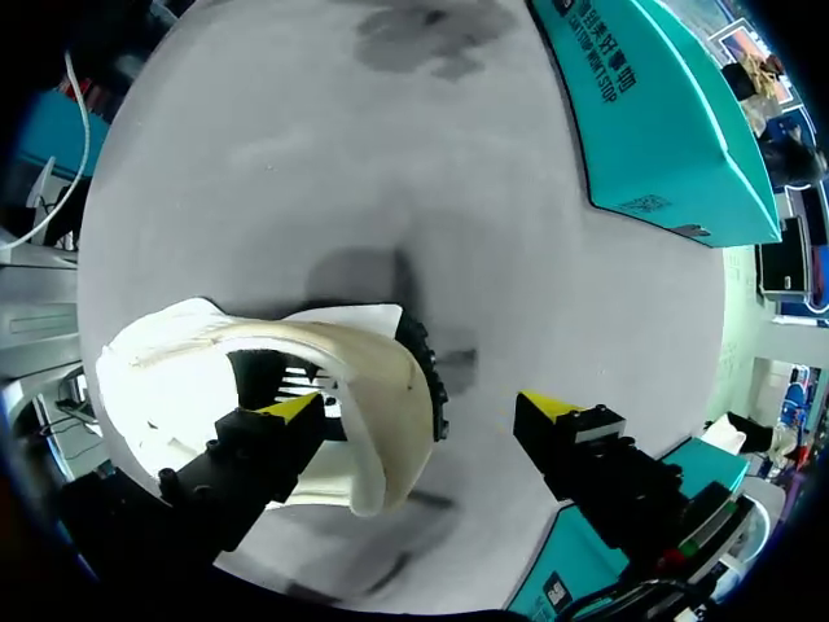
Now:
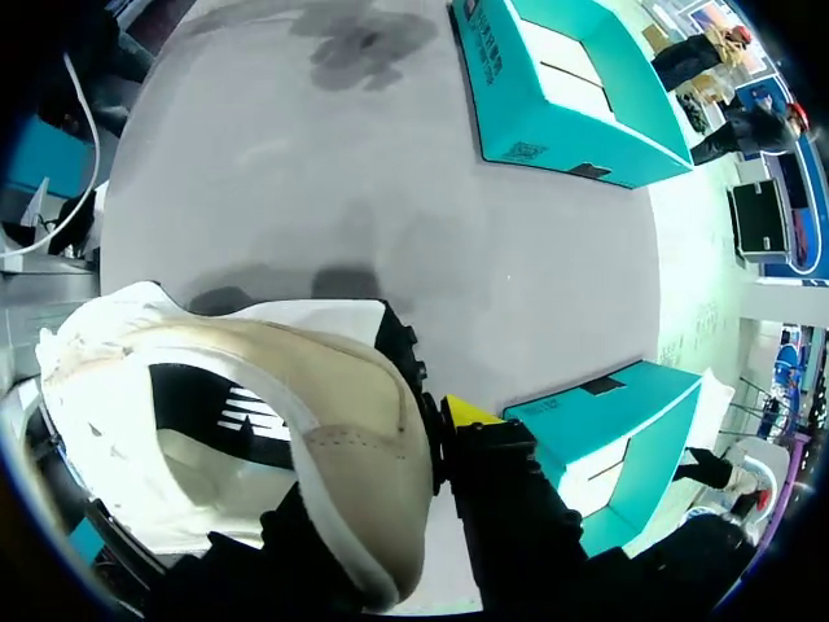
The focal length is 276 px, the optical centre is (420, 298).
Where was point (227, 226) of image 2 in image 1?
[212, 266]
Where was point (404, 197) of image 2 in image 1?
[489, 252]
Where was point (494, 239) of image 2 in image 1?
[594, 318]
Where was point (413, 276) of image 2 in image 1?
[491, 373]
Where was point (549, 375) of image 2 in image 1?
hidden
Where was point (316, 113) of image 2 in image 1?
[356, 102]
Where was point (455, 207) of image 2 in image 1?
[555, 273]
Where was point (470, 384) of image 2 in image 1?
[533, 490]
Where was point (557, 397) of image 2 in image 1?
hidden
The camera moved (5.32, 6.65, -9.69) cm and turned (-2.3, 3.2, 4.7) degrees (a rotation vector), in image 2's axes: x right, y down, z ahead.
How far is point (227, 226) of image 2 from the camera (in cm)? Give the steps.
Same point in image 1: (212, 266)
Lens distortion: too large to triangulate
Estimated depth ~ 25.5 cm
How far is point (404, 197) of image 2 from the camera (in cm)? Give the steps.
Same point in image 1: (489, 252)
Lens distortion: small
Without the rotation = (489, 252) rotated by (2.3, -3.2, -4.7) degrees = (469, 236)
Shift in x = 469 - 404 = 65 px
Pixels from centre = 469 - 420 = 49 px
Depth = (focal length * move right - pixels from centre * move ahead) / shift = (276 * 5.32 - 49 * (-9.69)) / 65 = (1468.32 - (-474.81)) / 65 = 1943.13 / 65 = 29.9 cm
